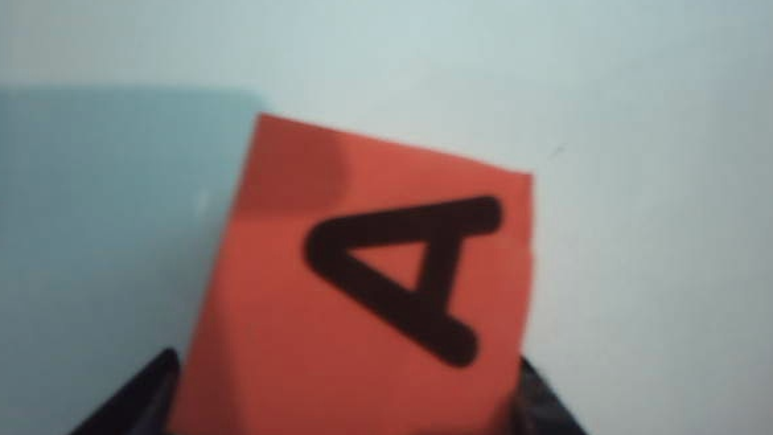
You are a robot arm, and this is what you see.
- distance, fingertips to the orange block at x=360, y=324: 0.4 in
